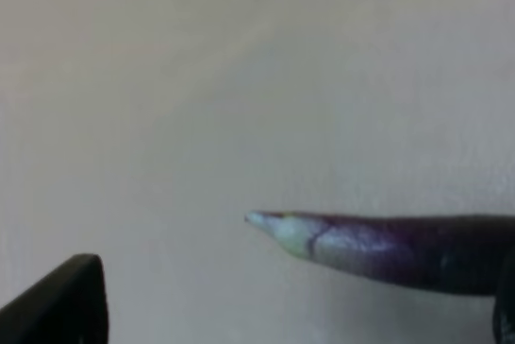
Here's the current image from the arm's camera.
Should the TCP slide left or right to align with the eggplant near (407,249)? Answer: right
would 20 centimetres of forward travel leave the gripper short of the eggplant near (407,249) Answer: no
